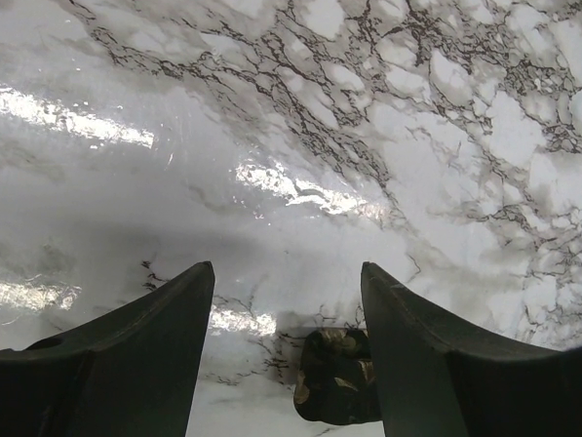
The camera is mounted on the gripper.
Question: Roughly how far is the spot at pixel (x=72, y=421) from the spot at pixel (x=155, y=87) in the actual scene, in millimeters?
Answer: 134

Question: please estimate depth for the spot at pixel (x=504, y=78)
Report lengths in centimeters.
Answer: 24.6

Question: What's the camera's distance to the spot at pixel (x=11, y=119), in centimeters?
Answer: 14.2

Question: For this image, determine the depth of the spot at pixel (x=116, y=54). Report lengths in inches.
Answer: 6.0

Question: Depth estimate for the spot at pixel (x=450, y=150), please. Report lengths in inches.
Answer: 9.2

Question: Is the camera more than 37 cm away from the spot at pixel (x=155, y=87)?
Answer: no

